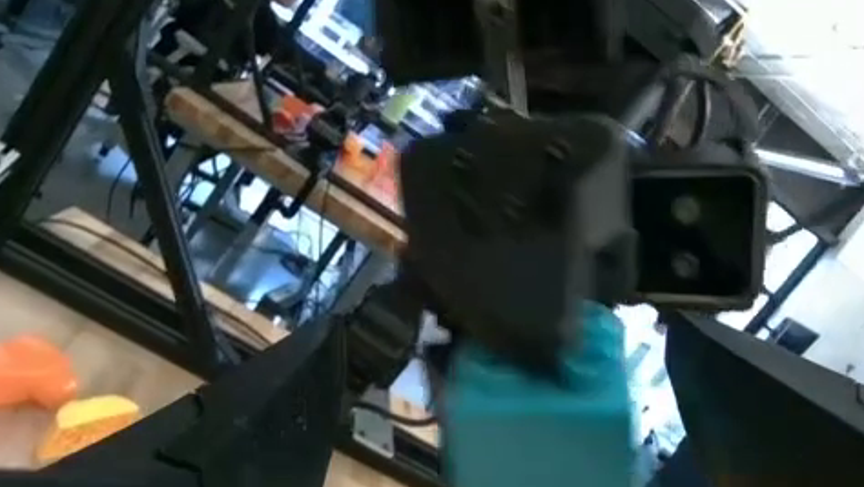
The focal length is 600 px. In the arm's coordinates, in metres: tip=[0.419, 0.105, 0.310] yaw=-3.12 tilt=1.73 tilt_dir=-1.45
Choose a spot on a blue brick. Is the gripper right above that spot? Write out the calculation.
Blue brick: at (542, 413)
Going straight down, the gripper lands at: (521, 346)
Gap right in the image: about 0.005 m
Gap up in the image: about -0.016 m
Image right, in the arm's axes = (cos(yaw), sin(yaw)) = (cos(-3.12), sin(-3.12)) = (-1.000, -0.022)
Image up, in the arm's axes = (-sin(yaw), cos(yaw)) = (0.022, -1.000)
Move = gap right * image right + gap up * image up = 0.005 * (-1.000, -0.022) + (-0.016) * (0.022, -1.000) = (-0.005, 0.016) m
Goal = tip + move = (0.419, 0.105) + (-0.005, 0.016) = (0.414, 0.121) m
Distance to move = sqrt((-0.005)^2 + 0.016^2) = 0.017 m
Lined up (within 0.02 m)? 0.017 < 0.02, so yes
